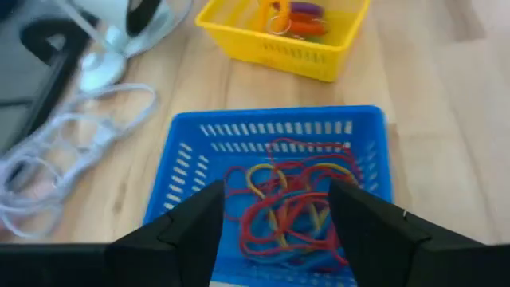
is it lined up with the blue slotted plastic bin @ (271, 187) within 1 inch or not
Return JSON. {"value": false}
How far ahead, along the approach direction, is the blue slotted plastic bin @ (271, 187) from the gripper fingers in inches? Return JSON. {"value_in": 3.6}
